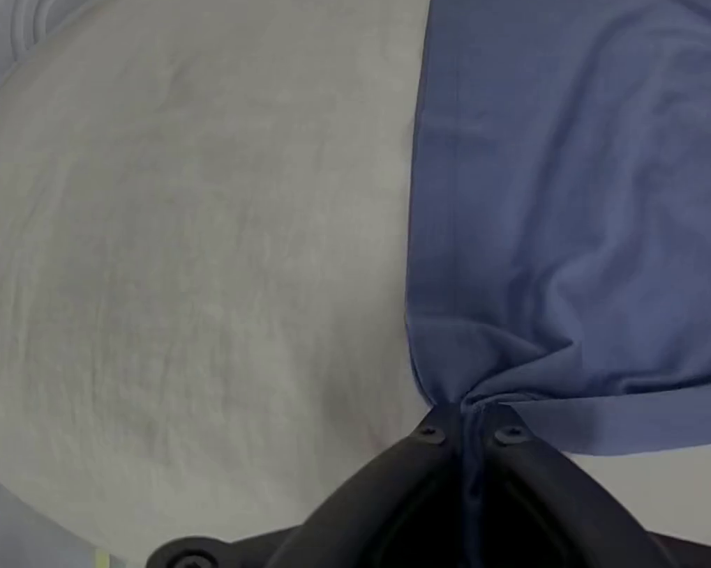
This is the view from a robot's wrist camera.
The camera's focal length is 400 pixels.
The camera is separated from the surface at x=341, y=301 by 18 cm.
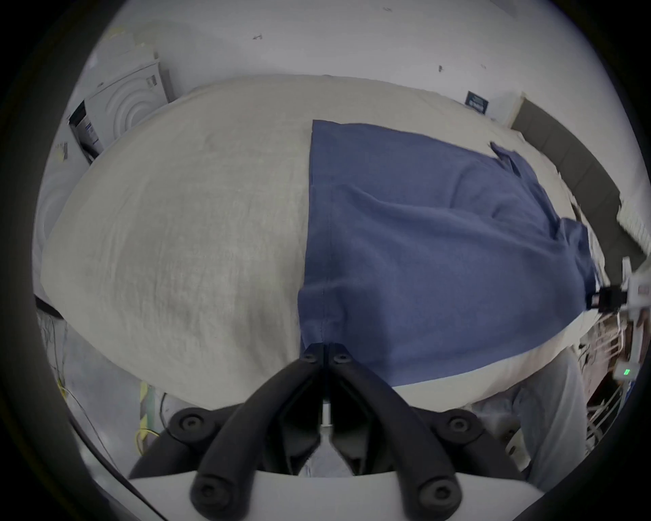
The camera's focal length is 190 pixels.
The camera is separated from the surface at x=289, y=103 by 32 cm.
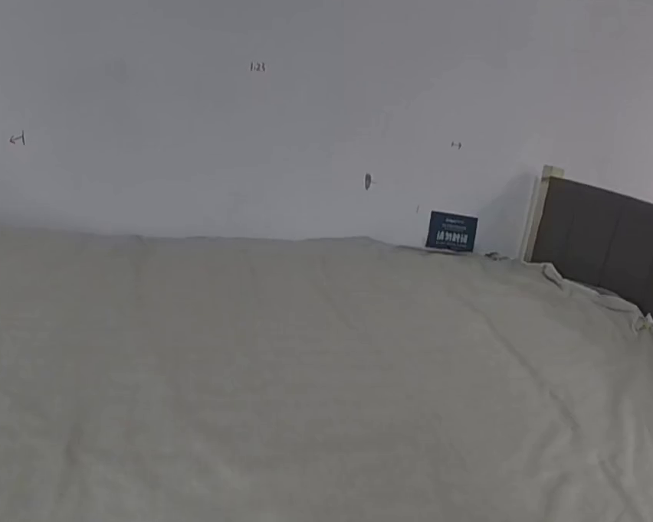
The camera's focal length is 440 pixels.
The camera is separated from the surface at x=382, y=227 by 131 cm.
